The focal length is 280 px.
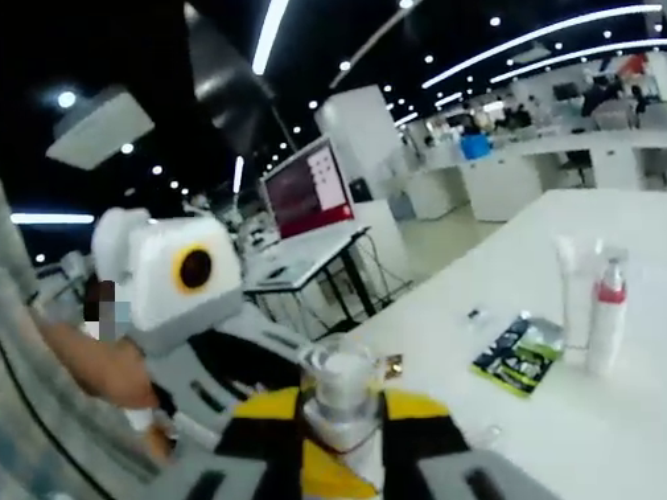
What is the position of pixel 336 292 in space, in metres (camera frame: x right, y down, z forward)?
(0.017, 0.289, 1.851)

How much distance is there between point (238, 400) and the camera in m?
0.113

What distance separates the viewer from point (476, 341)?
392 millimetres

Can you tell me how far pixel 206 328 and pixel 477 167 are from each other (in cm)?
304.5

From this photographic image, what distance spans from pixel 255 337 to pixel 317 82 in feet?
15.666

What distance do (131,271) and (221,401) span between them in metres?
0.078

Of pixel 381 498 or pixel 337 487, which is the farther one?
pixel 381 498

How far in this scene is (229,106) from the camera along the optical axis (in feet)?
2.123

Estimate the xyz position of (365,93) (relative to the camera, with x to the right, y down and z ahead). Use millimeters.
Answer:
(557, -2906, 4509)

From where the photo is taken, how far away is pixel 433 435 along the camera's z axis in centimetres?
6.8

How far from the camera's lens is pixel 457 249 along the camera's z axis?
2536mm

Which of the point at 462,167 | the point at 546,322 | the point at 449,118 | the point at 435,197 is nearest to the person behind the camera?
the point at 546,322

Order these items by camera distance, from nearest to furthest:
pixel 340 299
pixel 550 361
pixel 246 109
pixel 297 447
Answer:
pixel 297 447
pixel 550 361
pixel 246 109
pixel 340 299

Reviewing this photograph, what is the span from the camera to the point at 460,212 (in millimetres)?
3575

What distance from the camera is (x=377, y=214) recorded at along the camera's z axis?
214.5cm

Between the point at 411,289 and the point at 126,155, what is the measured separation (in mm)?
4040

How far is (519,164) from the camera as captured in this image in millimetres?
2106

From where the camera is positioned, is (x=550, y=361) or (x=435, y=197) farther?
(x=435, y=197)

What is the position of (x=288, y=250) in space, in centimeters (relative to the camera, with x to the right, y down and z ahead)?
(-12.2, 0.1, 74.6)

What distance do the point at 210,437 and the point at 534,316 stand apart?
0.478 m

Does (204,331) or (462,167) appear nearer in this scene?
(204,331)

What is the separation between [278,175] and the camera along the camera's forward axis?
2.693 ft

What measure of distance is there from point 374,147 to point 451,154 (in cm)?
175.6
